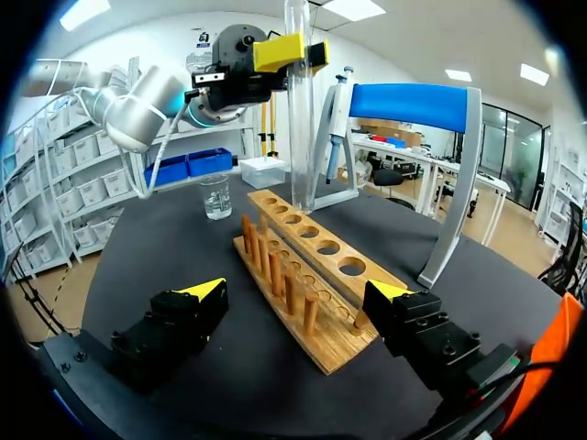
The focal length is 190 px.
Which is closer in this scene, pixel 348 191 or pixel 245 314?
pixel 245 314

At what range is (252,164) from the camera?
0.547 metres

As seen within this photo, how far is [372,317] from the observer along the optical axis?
0.089 meters

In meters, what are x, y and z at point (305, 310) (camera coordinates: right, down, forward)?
(0.007, 0.075, 0.137)

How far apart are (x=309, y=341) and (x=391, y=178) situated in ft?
5.230

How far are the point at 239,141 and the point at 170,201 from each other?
6.292 ft

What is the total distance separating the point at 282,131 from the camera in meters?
2.400

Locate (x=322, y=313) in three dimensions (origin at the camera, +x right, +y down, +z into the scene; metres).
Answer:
(0.026, 0.102, 0.178)

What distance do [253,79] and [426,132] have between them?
599.1 centimetres

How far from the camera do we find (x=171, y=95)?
237 millimetres

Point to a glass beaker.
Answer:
(216, 197)

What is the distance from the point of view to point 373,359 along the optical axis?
13.4cm

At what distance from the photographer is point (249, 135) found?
206.0cm

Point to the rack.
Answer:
(306, 266)

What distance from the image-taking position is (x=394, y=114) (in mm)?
239

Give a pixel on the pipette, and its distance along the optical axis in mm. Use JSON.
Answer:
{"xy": [338, 111], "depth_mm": 292}

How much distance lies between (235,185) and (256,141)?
53.11 inches

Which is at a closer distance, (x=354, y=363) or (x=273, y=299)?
(x=354, y=363)

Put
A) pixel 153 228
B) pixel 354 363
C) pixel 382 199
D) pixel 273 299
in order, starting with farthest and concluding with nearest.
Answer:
pixel 382 199
pixel 153 228
pixel 273 299
pixel 354 363

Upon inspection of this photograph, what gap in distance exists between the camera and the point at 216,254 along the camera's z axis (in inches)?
11.26
